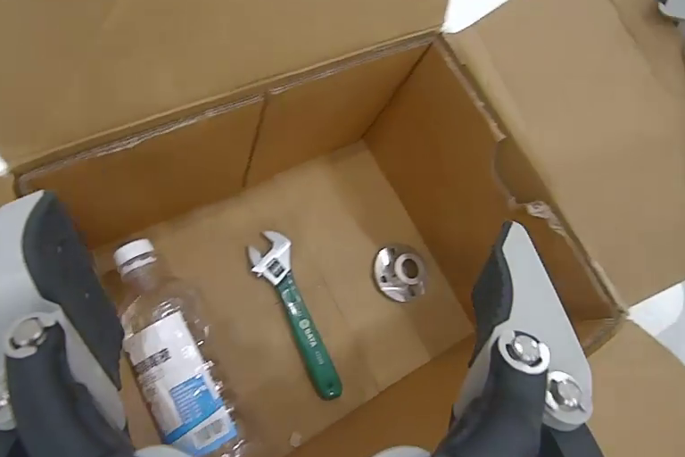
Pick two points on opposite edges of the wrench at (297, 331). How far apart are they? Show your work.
True span ≈ 13.3 cm
Edges: (268, 249), (322, 399)
Apparent span = √((322 - 268)² + (399 - 249)²) = 159 px
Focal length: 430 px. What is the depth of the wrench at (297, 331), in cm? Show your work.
Depth = focal length × true span / apparent span = 430 × 13.3 / 159 = 36.0 cm
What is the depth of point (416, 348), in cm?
38.9
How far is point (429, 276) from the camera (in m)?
0.41
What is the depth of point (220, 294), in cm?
37.1
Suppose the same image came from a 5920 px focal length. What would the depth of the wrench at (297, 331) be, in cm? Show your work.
Depth = focal length × true span / apparent span = 5920 × 13.3 / 159 = 495.2 cm
